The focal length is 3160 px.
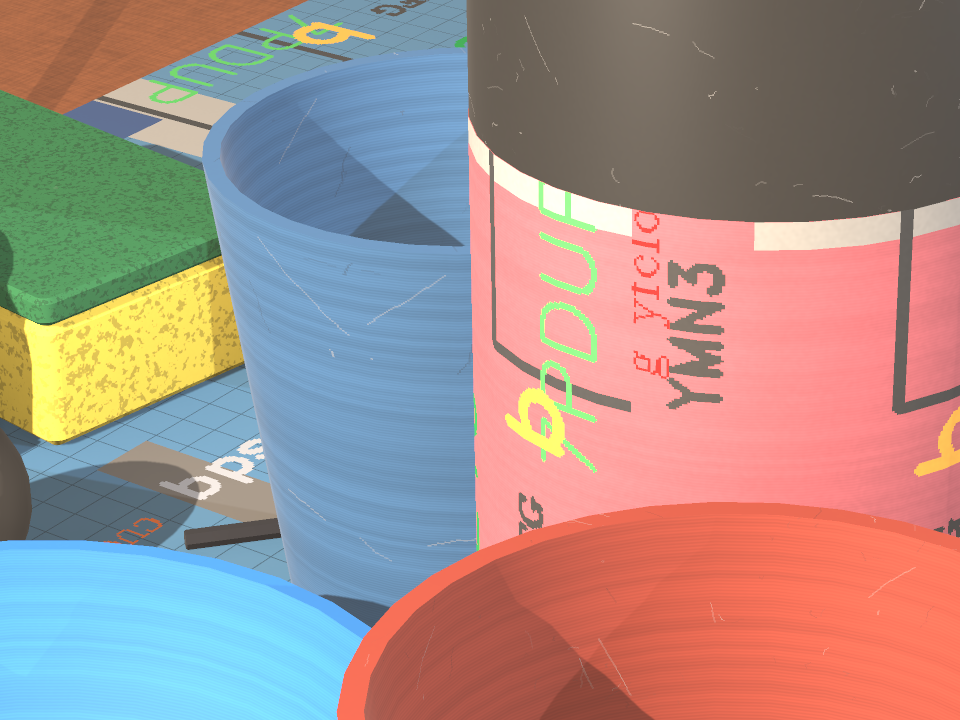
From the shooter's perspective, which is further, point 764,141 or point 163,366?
point 163,366

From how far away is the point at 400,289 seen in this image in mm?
498

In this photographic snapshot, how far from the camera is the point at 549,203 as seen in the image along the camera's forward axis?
1.276 feet

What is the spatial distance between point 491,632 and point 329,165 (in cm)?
20.2

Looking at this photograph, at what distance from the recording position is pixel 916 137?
1.232ft

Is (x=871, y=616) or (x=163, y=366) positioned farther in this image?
(x=163, y=366)

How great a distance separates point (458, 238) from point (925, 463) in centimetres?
19.7

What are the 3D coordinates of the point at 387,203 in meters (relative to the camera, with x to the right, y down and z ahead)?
(-0.017, -0.028, 0.576)

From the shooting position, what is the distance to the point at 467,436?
512 mm

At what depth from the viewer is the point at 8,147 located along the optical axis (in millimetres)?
705

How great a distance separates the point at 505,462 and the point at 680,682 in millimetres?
41

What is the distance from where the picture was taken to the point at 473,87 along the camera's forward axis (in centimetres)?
40.2

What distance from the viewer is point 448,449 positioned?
0.514 meters

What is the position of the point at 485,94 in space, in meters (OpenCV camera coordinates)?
(0.001, -0.033, 0.396)

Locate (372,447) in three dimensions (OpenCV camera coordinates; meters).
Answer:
(-0.018, 0.014, 0.518)

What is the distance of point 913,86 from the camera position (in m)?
0.372

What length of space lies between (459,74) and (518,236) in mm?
179

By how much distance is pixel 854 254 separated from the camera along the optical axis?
1.245 feet

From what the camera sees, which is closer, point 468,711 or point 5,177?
point 468,711

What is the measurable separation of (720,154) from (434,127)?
0.671ft

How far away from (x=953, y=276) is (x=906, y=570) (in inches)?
1.44
